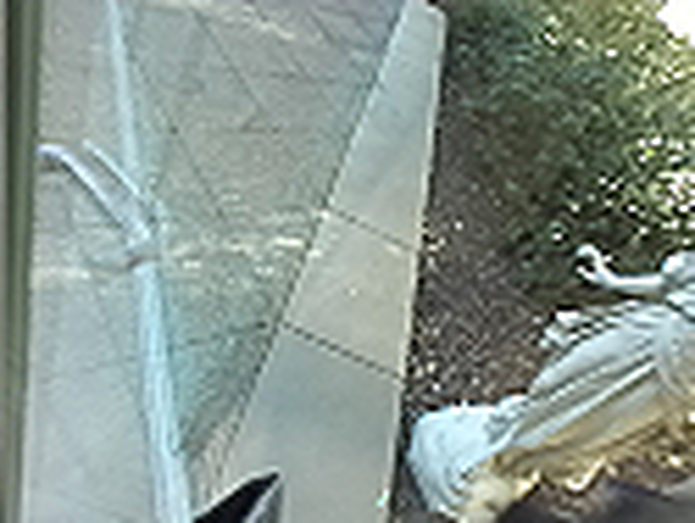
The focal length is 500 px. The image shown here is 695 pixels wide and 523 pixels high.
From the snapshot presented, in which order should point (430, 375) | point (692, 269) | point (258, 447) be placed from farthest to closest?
point (430, 375)
point (258, 447)
point (692, 269)

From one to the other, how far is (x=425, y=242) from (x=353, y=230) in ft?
1.058

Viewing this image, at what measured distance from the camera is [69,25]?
0.344 metres

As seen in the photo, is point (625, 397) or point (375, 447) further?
point (375, 447)

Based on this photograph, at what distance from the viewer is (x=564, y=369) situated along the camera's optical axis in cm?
109.1

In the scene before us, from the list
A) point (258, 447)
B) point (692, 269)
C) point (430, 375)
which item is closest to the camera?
point (692, 269)

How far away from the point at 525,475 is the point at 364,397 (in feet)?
1.448

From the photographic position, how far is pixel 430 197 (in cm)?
210.0

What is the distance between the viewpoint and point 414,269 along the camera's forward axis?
1.746 meters

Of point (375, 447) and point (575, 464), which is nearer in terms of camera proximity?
point (575, 464)

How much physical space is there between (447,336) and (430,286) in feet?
0.664

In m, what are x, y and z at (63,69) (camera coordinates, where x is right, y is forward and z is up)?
(-0.202, 0.369, 0.137)

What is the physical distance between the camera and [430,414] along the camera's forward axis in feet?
4.512

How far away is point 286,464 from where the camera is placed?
1161 mm

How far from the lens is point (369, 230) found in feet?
5.854

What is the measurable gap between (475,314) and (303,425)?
80.2 cm

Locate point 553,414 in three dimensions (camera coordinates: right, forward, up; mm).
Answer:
(494, 1177, -369)

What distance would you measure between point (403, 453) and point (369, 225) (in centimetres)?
80.9

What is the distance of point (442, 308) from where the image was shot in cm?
171.6

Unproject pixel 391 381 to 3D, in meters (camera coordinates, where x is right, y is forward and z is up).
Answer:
(0.127, 1.417, -0.340)

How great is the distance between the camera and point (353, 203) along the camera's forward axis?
6.019 feet

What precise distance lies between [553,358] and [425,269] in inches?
30.72

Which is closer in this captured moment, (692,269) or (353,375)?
(692,269)
